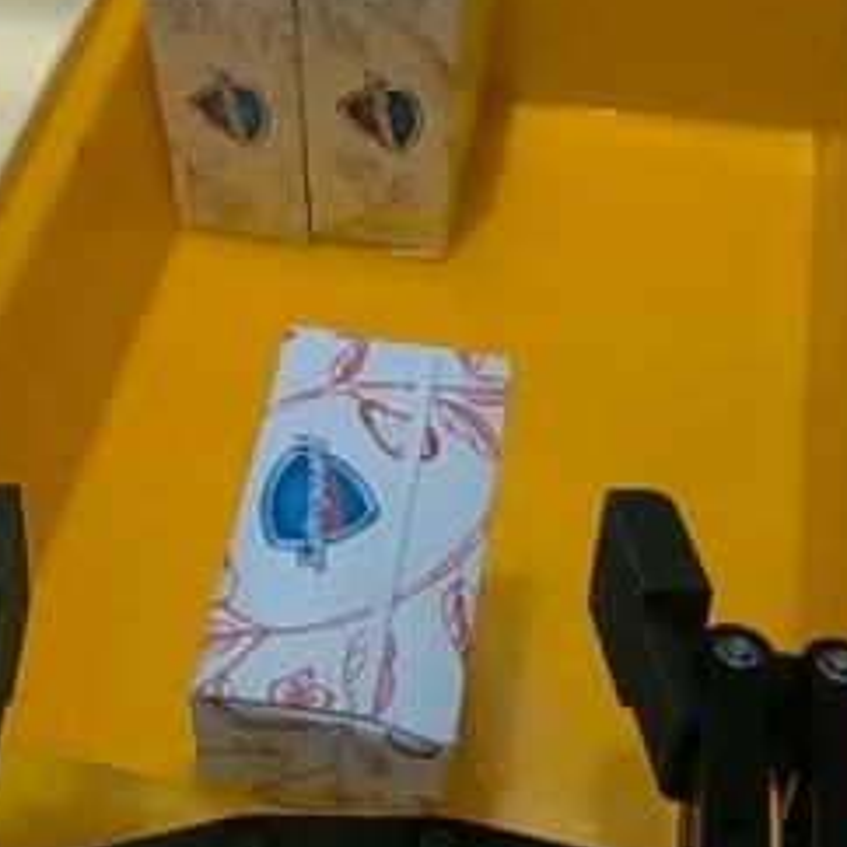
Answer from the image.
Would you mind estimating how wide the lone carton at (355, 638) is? Somewhere near 3.4 centimeters.
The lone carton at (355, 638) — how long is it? Probably 6.4 centimeters.
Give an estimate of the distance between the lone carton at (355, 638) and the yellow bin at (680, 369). Around 16.7 centimeters, point to point.
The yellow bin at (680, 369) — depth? I'd say 32.0 centimeters.
